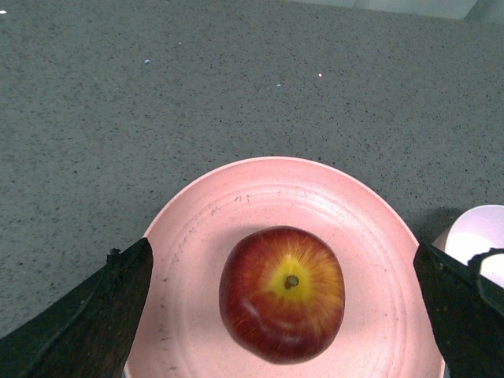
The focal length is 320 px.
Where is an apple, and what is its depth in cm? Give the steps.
Location: (282, 287)
Endpoints: (219, 294), (344, 294)
Span in the image = 344 - 219 = 125 px
True span ≈ 7.1 cm
Depth = focal length × true span / span in the image = 320 × 7.1 / 125 = 18.2 cm
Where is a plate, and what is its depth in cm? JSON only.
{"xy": [383, 340], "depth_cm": 23.1}
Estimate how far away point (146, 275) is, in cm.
9.5
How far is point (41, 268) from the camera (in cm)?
22.6
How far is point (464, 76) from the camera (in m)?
0.392
